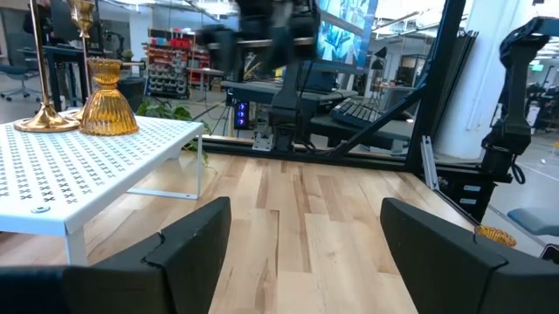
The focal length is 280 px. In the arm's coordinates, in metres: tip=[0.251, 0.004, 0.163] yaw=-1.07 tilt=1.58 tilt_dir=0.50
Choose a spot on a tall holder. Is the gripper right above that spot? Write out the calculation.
Tall holder: pixel (47, 122)
Where the gripper would land: below the picture
Error right in the picture: about -0.330 m
Error up in the picture: about 0.282 m
Picture right, in the arm's axes = (cos(yaw), sin(yaw)) = (cos(-1.07), sin(-1.07)) = (0.480, -0.877)
Picture up, in the arm's axes = (-sin(yaw), cos(yaw)) = (0.877, 0.480)
Move = error right * picture right + error up * picture up = -0.330 * (0.480, -0.877) + 0.282 * (0.877, 0.480) = (0.089, 0.425) m
New position = tip + move = (0.251, 0.004) + (0.089, 0.425) = (0.340, 0.429) m
Distance to move = sqrt(0.089^2 + 0.425^2) = 0.434 m
Lined up (within 0.02 m)? 0.434 >= 0.02, so no
